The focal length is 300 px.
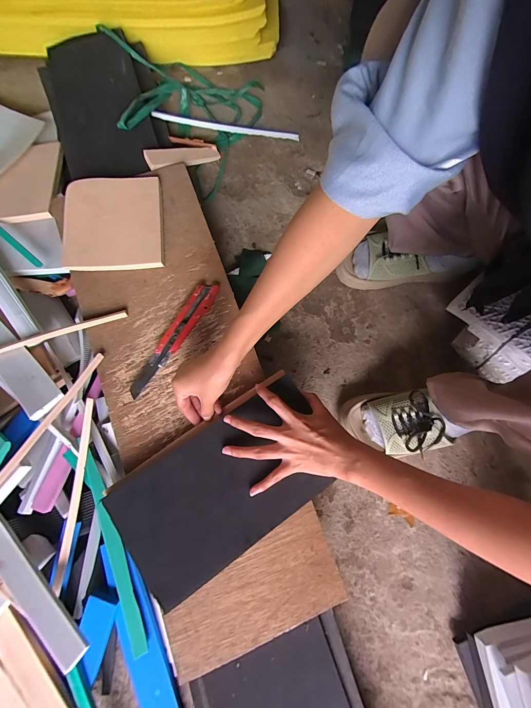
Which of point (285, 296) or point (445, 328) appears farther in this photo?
point (445, 328)

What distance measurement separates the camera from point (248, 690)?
35.6 centimetres

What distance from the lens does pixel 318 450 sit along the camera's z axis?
1.176 ft

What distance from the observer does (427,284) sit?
1.836 ft

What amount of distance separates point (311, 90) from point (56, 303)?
2.256 feet

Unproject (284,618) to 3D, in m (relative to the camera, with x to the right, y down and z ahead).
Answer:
(0.024, 0.333, 0.372)

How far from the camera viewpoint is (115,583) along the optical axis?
391mm

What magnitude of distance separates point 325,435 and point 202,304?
0.846 feet

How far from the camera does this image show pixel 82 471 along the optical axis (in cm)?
40.0

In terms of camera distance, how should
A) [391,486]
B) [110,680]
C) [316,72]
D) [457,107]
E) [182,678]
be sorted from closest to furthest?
1. [457,107]
2. [391,486]
3. [182,678]
4. [110,680]
5. [316,72]

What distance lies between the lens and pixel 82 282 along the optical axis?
1.506 ft

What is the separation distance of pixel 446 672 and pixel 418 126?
2.197 ft

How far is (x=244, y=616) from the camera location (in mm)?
370

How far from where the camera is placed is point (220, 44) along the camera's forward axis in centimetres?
60.8

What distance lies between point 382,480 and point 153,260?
0.431 m

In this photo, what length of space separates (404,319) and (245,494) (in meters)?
0.409

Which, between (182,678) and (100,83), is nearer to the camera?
(182,678)

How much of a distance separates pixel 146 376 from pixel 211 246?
0.230m

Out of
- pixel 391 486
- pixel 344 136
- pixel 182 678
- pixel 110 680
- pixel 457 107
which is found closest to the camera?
pixel 457 107

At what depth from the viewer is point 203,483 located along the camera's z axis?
0.379 m

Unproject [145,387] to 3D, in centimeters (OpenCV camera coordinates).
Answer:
(-17.4, 4.8, 42.7)

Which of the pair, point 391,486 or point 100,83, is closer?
point 391,486

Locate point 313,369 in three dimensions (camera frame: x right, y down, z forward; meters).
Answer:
(0.083, 0.026, 0.517)
